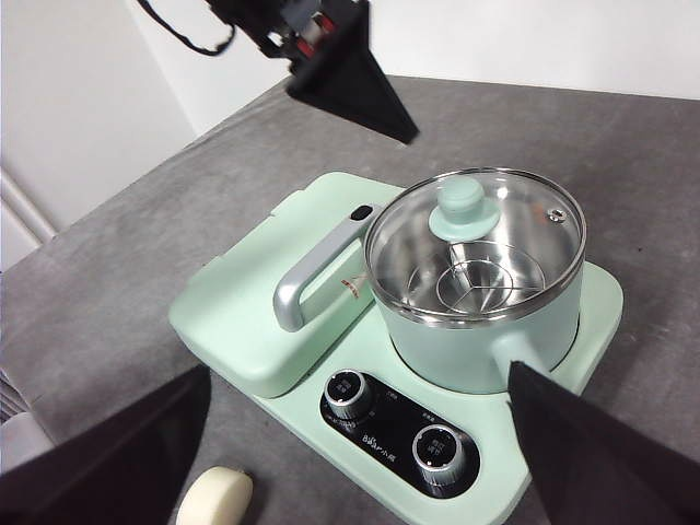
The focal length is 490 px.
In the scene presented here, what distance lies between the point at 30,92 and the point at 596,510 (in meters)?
1.57

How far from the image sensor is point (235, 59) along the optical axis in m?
1.24

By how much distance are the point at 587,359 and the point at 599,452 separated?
31.0 cm

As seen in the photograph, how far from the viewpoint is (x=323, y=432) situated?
1.225 feet

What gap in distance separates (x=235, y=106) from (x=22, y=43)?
1.754 ft

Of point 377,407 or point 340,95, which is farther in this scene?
point 377,407

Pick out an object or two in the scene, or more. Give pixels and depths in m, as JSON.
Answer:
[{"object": "roll", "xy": [216, 497], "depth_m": 0.377}]

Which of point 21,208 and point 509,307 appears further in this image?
point 21,208

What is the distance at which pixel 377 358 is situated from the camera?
0.41 metres

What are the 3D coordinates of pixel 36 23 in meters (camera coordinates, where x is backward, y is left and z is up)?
(-1.238, 0.812, 0.600)

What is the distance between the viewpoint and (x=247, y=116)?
3.231 feet

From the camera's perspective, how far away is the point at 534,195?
1.200ft

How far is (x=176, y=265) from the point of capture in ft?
2.22

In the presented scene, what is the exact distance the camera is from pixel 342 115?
305mm

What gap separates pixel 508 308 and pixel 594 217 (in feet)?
0.96

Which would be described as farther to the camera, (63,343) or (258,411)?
(63,343)

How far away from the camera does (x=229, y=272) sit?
19.09 inches

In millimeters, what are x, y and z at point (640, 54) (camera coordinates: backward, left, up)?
(-649, -369, 272)
